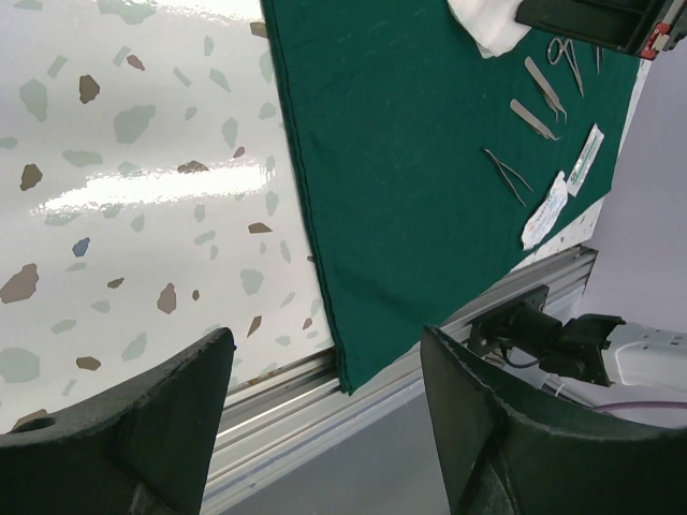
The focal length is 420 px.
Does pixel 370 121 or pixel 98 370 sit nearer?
pixel 98 370

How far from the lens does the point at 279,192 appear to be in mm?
283

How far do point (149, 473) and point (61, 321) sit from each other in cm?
18.2

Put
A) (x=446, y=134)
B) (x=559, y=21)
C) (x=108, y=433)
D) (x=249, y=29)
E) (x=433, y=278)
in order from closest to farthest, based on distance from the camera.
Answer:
(x=108, y=433), (x=249, y=29), (x=559, y=21), (x=446, y=134), (x=433, y=278)

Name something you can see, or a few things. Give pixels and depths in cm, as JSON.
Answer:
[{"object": "speckled white bench", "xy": [129, 193], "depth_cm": 22.1}]

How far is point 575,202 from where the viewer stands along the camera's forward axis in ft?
2.047

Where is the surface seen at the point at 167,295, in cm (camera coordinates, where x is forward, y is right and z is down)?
(25.8, -11.3, 2.1)

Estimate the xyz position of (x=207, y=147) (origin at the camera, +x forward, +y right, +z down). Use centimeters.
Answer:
(23.9, -8.2, -6.5)

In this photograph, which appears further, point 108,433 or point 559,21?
point 559,21

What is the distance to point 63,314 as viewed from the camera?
0.222 metres

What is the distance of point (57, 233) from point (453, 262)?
36.0 cm

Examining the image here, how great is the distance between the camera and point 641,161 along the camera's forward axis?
69.1 cm

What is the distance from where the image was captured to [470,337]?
22.01 inches

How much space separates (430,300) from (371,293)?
101mm

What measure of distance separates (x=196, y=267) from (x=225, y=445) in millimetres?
164

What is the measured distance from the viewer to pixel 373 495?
21.25 inches

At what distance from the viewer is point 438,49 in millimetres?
326

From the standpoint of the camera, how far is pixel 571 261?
2.384ft
